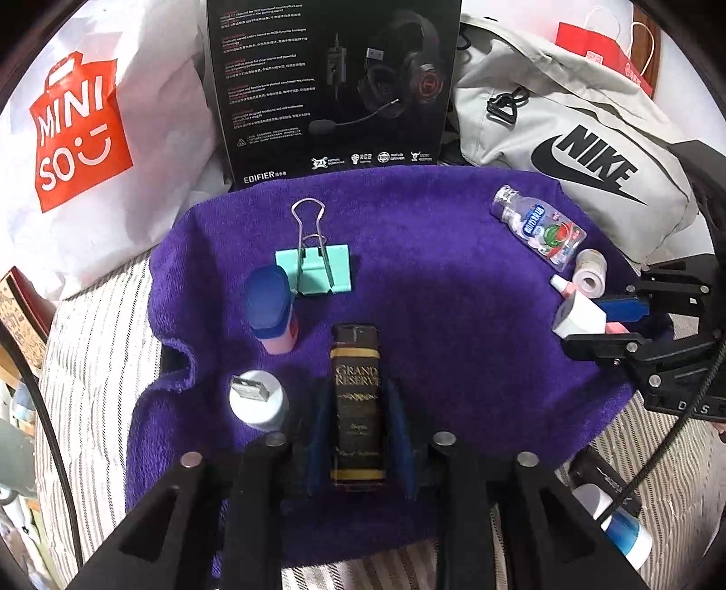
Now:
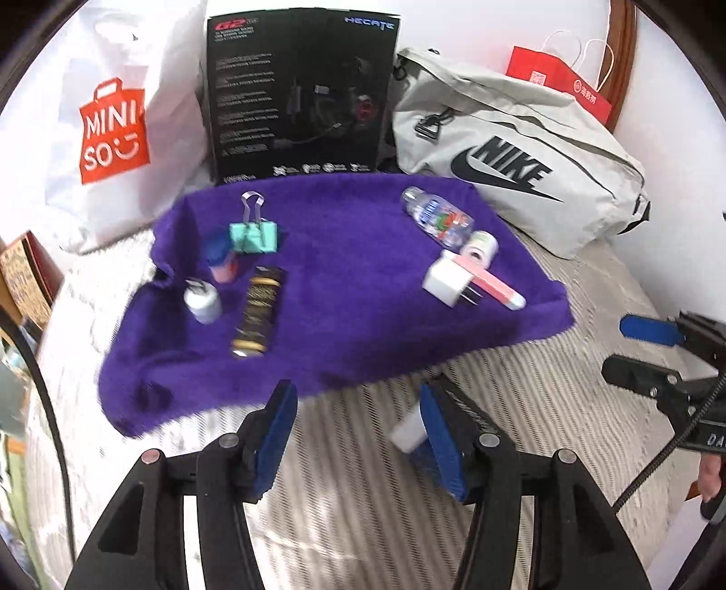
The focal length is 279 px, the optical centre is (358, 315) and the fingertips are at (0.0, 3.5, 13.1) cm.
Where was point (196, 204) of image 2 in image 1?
[209, 220]
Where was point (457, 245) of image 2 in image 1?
[567, 266]
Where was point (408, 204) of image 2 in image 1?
[503, 209]
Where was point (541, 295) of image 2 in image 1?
[657, 329]
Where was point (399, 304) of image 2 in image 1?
[543, 367]
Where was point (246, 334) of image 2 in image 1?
[351, 456]
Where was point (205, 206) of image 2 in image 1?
[225, 224]
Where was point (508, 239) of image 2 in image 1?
[612, 255]
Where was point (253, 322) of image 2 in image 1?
[356, 432]
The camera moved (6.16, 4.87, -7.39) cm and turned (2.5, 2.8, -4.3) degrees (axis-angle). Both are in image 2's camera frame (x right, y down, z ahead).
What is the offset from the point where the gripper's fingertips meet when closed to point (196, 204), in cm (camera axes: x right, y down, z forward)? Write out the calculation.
Match in image 1: (209, 220)
Lens distortion: too large to triangulate
Depth: about 23.5 cm
Right of the camera: about -16.7 cm
Down from the camera: about -11.4 cm
Offset = (right, down, depth) - fingertips = (-16.7, -11.4, 23.5) - (0.0, 3.5, 13.1) = (-16.7, -14.9, 10.4) cm
If I closed now, would that point be between the fingertips? no
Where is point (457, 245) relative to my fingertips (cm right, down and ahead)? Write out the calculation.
Match in image 1: (567, 266)
Lens distortion: too large to triangulate
Depth: about 25.2 cm
Right of the camera: about 9.6 cm
Down from the camera: about -6.7 cm
Offset = (right, down, depth) - fingertips = (9.6, -6.7, 25.2) - (0.0, 3.5, 13.1) = (9.6, -10.2, 12.1) cm
If I closed now, would that point be between the fingertips? no
